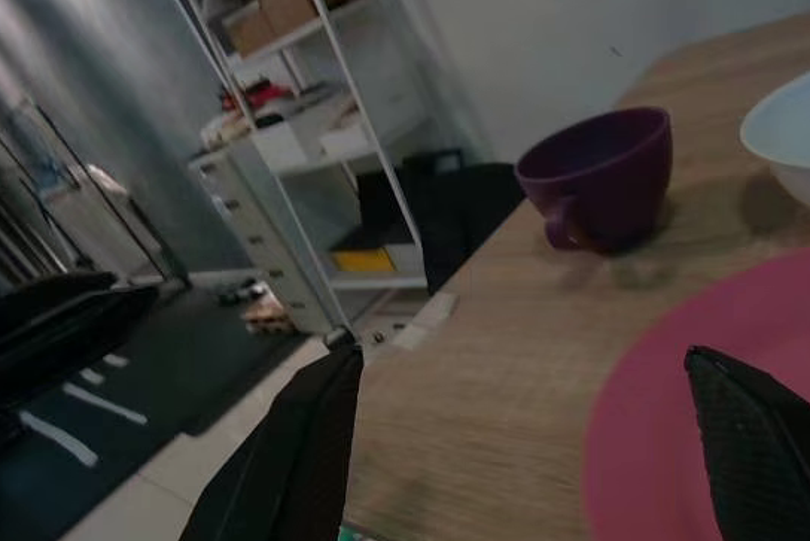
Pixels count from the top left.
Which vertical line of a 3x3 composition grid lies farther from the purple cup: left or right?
left
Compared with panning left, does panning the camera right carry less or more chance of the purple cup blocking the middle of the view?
more
